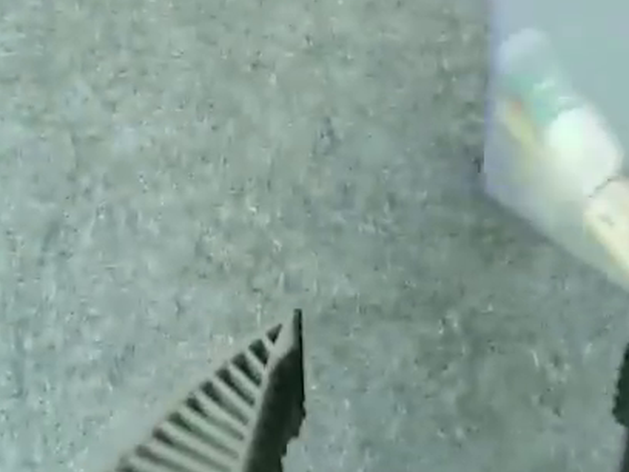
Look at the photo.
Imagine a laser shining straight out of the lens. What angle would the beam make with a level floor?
77°.
